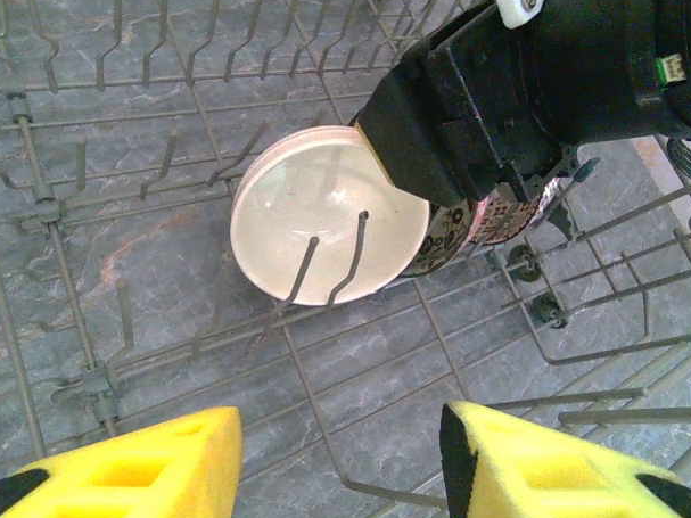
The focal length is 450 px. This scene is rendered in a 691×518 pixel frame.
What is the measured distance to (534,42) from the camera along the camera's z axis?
14.0 cm

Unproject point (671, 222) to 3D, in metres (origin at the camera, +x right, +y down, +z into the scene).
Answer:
(0.414, -0.046, 0.574)

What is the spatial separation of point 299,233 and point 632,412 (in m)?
0.183

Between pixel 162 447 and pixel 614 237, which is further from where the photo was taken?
pixel 614 237

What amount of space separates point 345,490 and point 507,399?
160mm

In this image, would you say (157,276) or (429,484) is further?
(429,484)

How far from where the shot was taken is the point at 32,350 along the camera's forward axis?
252 millimetres

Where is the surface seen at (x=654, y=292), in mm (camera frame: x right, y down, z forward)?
(347, 37, 507)

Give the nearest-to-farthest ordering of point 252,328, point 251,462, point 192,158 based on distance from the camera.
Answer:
point 251,462 < point 252,328 < point 192,158

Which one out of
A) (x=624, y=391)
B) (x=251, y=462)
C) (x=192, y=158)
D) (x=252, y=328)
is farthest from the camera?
(x=192, y=158)

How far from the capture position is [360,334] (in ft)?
1.117

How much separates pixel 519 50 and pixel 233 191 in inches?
9.45

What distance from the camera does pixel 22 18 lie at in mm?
322

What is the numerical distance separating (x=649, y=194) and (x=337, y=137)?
1.753ft

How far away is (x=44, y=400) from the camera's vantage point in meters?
0.246

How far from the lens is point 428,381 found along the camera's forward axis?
13.74 inches

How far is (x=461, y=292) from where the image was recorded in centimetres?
39.5

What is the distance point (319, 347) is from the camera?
1.061 ft

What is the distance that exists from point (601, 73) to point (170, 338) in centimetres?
26.4

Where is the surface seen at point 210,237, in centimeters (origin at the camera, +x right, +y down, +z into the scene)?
(-9.8, -1.6, 32.0)

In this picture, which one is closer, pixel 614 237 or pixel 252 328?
pixel 252 328

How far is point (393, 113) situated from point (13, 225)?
24.8cm

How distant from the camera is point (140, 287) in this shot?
0.946ft
